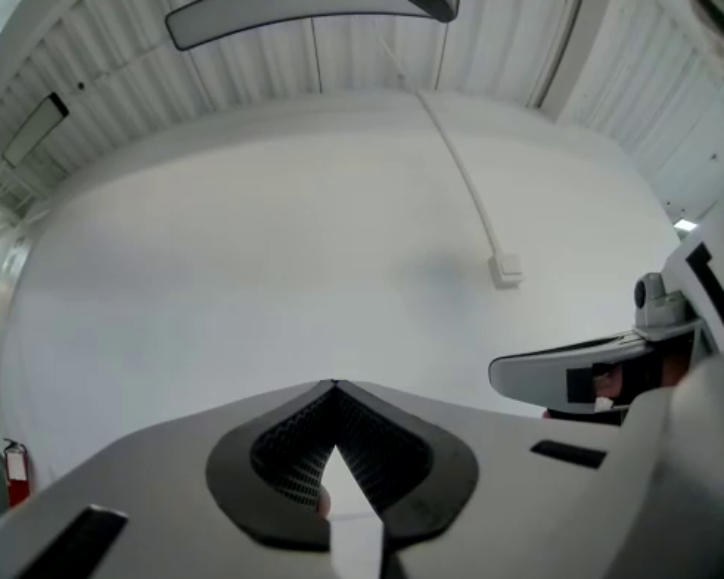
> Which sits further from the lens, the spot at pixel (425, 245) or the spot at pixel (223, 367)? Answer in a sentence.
The spot at pixel (425, 245) is the more distant one.
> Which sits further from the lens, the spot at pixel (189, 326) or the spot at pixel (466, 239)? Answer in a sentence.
The spot at pixel (466, 239) is the more distant one.
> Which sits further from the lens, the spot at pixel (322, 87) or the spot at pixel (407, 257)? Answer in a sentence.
The spot at pixel (322, 87) is the more distant one.
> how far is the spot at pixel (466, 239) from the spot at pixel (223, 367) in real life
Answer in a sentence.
The distance is about 77.3 cm.
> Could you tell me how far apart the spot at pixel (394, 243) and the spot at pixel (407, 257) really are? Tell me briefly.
5.5 cm
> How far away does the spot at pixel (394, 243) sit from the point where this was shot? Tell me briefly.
Somewhere near 62.8 cm.
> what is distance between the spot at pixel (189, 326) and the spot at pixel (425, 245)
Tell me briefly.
Just about 72.3 cm.
